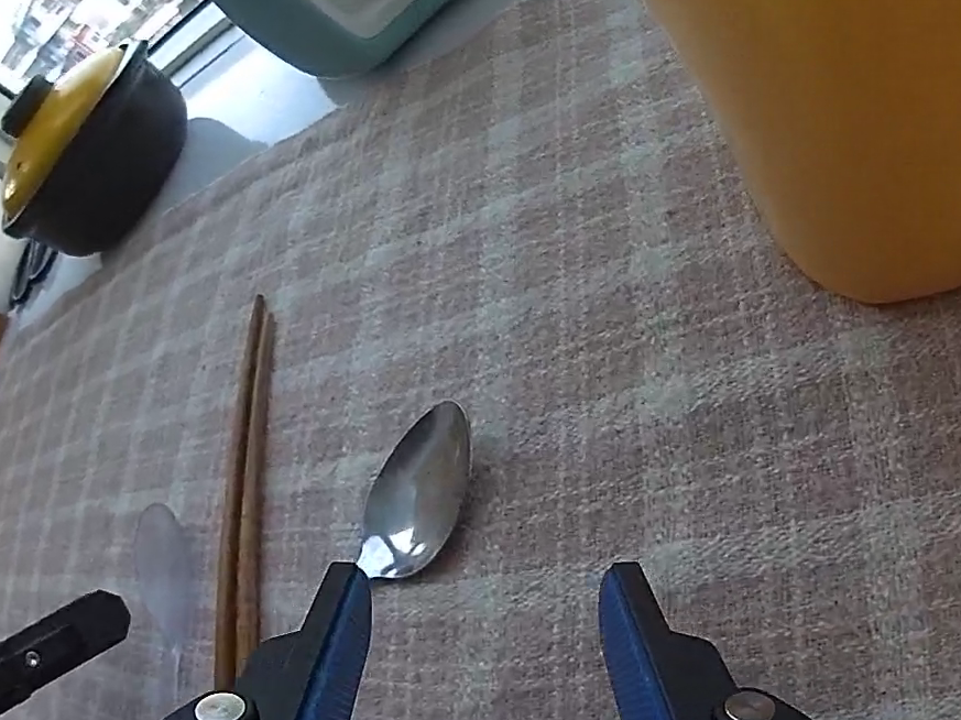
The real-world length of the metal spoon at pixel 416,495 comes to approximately 5.1 cm.
